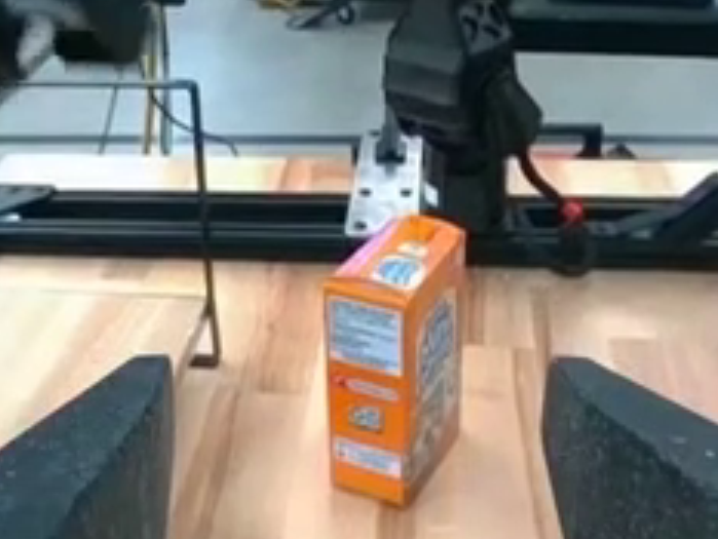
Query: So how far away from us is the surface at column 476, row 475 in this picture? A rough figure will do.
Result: 519mm
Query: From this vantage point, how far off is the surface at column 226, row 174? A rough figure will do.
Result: 815mm
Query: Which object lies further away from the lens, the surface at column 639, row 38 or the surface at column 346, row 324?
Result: the surface at column 639, row 38
